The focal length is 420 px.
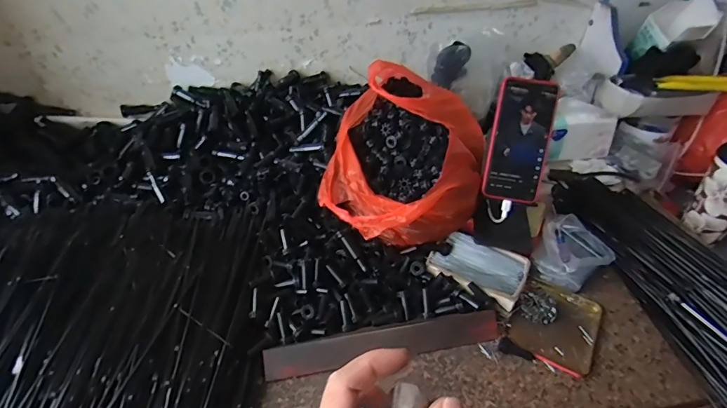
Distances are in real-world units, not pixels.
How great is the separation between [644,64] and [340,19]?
0.635 metres

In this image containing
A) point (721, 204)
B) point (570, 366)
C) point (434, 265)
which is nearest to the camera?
point (570, 366)

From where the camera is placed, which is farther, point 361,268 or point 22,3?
point 22,3

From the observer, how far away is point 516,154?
57.3 cm

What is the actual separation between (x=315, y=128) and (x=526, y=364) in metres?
0.469

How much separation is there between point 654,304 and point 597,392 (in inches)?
6.11

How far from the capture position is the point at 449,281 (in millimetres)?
548

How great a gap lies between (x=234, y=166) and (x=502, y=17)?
0.592 metres

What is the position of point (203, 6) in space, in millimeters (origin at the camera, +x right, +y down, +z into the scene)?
(-277, -343, 725)

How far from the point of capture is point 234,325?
484mm

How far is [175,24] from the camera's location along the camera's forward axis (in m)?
0.736

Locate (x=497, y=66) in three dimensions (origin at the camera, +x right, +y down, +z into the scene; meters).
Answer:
(0.249, -0.256, 0.780)

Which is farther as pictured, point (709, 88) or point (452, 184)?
point (709, 88)

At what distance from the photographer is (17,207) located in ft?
1.982

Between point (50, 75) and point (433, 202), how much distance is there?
72.0 cm

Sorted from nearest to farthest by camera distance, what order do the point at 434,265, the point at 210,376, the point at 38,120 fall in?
the point at 210,376
the point at 434,265
the point at 38,120

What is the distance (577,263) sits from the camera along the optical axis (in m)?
0.569

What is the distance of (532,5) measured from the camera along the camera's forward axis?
2.674ft

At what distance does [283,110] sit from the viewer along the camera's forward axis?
76.0 cm

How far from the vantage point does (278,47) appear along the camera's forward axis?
796 millimetres

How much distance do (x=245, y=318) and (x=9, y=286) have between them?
0.261 m

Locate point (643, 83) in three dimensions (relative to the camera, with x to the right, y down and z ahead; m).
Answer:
(0.522, -0.225, 0.780)

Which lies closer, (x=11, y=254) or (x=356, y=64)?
(x=11, y=254)
